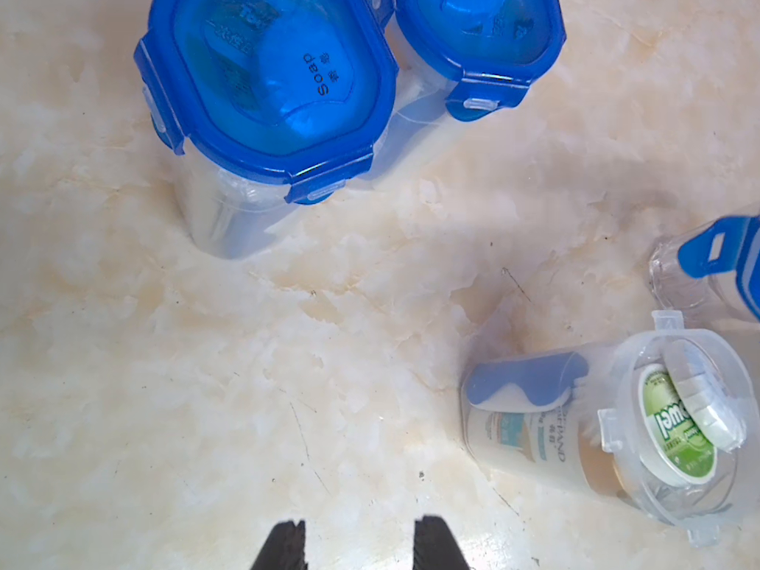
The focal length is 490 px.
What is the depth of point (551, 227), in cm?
38.1
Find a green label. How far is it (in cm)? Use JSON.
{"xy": [689, 452], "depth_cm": 19.7}
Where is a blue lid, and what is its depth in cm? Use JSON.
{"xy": [262, 57], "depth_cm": 16.4}
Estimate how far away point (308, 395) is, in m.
0.293
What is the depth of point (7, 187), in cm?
25.9
